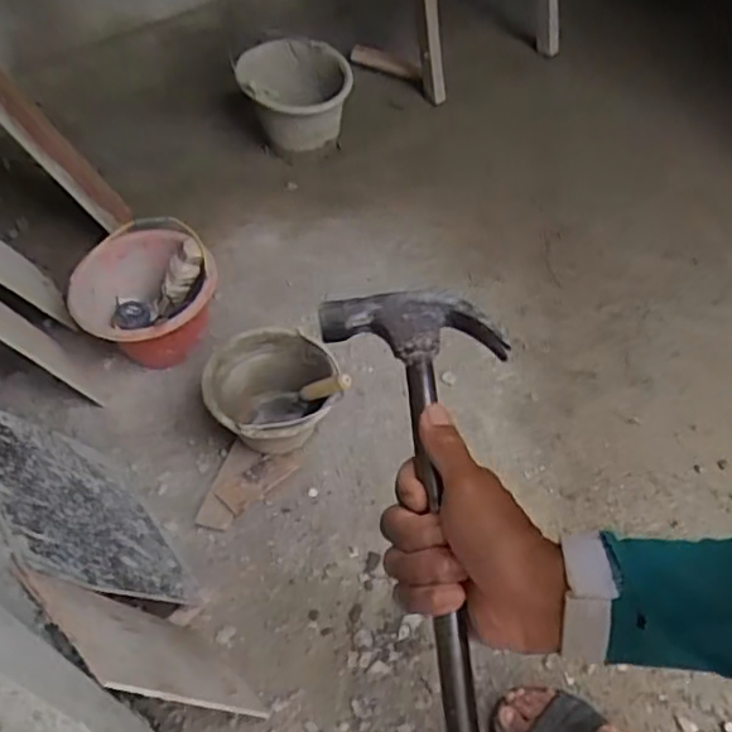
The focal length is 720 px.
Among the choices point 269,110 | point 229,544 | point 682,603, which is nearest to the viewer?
point 682,603

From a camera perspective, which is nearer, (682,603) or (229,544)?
(682,603)

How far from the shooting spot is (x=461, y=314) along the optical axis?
0.508 m

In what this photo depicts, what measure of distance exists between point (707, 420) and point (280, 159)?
172.9cm

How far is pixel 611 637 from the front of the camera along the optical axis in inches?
14.87

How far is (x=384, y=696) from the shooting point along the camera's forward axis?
1.261 m

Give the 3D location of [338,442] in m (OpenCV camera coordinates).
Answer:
(-0.060, 0.172, 1.632)

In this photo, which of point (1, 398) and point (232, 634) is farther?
point (1, 398)

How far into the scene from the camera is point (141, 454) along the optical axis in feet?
5.092

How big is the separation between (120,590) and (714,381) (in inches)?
56.52

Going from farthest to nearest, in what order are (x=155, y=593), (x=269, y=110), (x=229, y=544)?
(x=269, y=110), (x=229, y=544), (x=155, y=593)

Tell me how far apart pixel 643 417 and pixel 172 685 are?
3.826 feet

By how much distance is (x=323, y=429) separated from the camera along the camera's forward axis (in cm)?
163.7

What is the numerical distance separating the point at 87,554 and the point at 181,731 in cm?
34.2

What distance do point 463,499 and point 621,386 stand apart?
1.412m

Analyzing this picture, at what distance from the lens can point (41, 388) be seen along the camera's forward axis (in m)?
1.675

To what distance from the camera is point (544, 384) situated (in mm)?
1725

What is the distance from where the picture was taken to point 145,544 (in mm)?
1364

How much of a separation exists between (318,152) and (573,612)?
8.219 ft

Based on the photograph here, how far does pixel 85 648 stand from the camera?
2.955ft

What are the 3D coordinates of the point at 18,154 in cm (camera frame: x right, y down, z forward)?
(-88.5, -53.9, 190.4)

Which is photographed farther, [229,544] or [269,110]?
[269,110]

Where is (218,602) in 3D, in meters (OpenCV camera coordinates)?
(-0.276, 0.446, 1.374)
